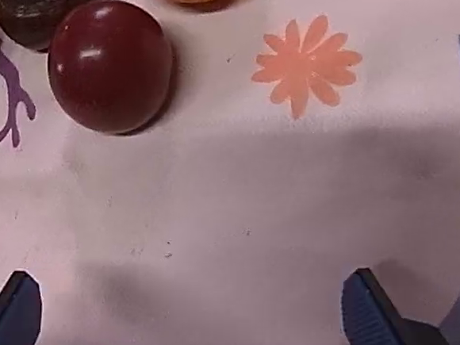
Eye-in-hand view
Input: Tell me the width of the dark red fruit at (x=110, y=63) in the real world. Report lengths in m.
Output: 0.037 m.
